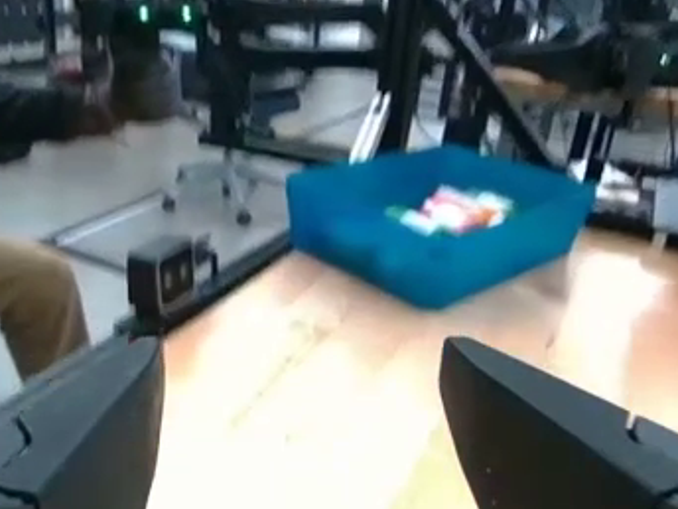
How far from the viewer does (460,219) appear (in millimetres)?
638

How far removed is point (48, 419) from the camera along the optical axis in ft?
0.23

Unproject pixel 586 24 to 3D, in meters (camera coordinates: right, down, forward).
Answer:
(0.236, -0.222, 0.654)

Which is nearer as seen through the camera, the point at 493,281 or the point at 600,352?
the point at 600,352

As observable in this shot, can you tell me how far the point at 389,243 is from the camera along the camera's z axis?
51.9 centimetres

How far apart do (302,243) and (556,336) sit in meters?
0.22

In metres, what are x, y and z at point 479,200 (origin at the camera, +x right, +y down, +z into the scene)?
(0.145, -0.057, 0.699)

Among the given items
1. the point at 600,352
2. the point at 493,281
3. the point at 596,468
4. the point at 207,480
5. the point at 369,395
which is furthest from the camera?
the point at 493,281

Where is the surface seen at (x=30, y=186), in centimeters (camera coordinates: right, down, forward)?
(-160.6, -35.6, 314.8)

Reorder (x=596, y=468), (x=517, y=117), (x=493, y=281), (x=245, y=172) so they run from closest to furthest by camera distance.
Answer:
(x=596, y=468)
(x=493, y=281)
(x=517, y=117)
(x=245, y=172)

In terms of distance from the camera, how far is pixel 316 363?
0.43 metres

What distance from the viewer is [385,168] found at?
700 millimetres

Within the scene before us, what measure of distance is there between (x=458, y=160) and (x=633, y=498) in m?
0.69

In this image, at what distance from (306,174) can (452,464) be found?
0.32 metres

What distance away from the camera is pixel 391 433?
1.215 ft

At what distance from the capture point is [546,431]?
80 millimetres

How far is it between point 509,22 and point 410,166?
1632mm

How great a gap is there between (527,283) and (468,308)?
0.282 ft

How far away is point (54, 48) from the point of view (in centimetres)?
430.3

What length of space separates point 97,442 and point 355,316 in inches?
17.01

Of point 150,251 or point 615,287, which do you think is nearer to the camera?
point 150,251

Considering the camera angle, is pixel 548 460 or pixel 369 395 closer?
pixel 548 460

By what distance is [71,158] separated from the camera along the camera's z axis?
11.956 feet
